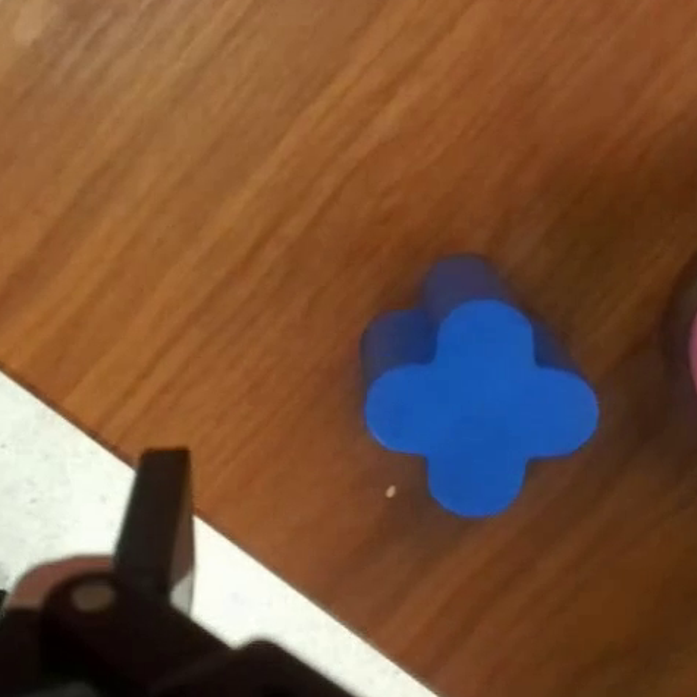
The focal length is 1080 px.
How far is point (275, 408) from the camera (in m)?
0.245
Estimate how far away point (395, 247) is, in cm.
23.1
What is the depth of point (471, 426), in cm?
20.0
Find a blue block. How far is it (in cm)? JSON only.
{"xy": [482, 399], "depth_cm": 19.8}
